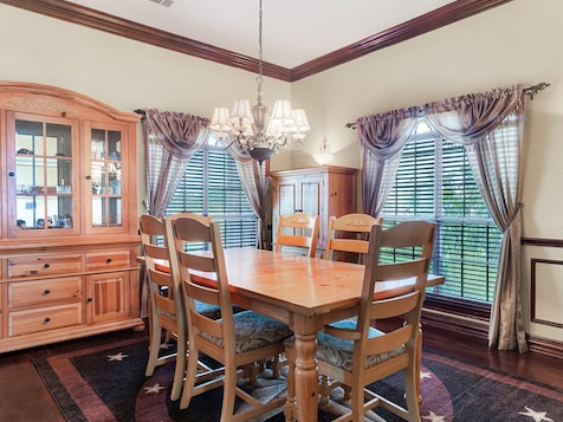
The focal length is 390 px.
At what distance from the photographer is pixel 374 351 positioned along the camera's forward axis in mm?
1692

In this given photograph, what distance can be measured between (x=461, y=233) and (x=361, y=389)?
2342 millimetres

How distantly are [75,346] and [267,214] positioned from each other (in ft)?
8.44

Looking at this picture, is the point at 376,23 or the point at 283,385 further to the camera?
the point at 376,23

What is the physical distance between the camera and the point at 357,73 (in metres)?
4.42

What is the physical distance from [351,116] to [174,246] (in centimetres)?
302

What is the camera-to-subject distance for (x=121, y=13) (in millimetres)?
3761

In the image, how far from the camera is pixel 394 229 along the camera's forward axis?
1.63 metres

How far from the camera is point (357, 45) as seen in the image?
430cm

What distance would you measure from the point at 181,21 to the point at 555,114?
134 inches

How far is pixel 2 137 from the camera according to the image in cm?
306

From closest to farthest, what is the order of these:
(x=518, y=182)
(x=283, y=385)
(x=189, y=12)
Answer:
(x=283, y=385) < (x=518, y=182) < (x=189, y=12)

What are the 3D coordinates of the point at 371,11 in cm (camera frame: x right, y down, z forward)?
(84, -185, 360)

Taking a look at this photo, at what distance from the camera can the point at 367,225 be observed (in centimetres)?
273

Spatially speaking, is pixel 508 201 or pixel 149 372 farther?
pixel 508 201

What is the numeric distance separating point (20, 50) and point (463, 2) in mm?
3838

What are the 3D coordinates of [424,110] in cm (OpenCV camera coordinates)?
(135, -95, 366)

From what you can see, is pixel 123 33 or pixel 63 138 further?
pixel 123 33

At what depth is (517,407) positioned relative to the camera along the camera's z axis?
7.15 feet

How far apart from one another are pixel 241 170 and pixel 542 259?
3214 mm

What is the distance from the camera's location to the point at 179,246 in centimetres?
208

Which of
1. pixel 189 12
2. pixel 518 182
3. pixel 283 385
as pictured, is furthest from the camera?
pixel 189 12

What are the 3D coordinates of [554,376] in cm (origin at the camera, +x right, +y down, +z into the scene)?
(184, 112, 257)
